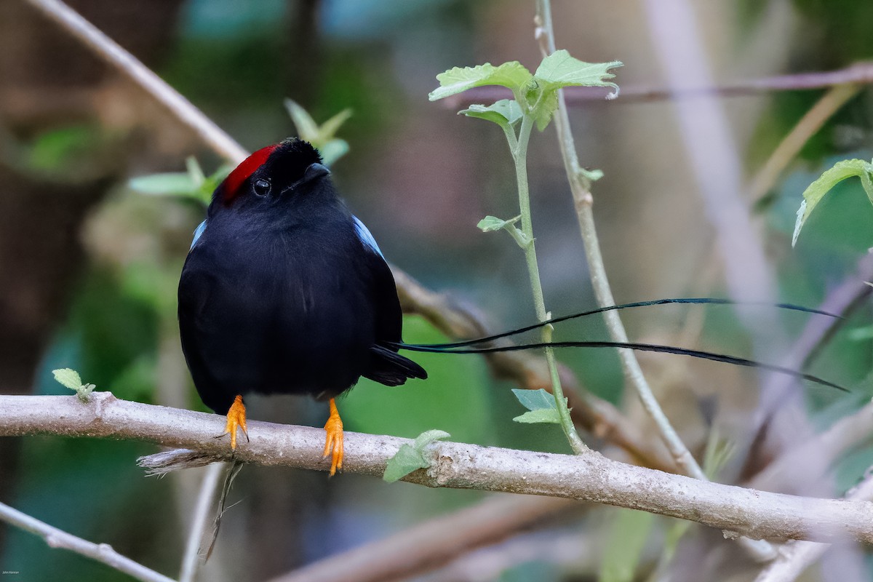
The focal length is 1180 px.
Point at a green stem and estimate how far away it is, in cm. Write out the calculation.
Pixel: (536, 276)
Edges: (523, 117), (575, 452)
Apparent size = √((575 - 523)² + (452 - 117)²) = 339 px
True size ≈ 7.8 cm
Depth = focal length × true size / apparent size = 1180 × 7.8 / 339 = 27.2 cm
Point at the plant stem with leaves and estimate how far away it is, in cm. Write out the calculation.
Pixel: (524, 117)
Edges: (513, 61), (576, 452)
Apparent size = √((576 - 513)² + (452 - 61)²) = 396 px
True size ≈ 9.0 cm
Depth = focal length × true size / apparent size = 1180 × 9.0 / 396 = 26.8 cm
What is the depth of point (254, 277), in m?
0.342
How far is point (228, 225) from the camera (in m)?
0.357
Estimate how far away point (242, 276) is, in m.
0.342
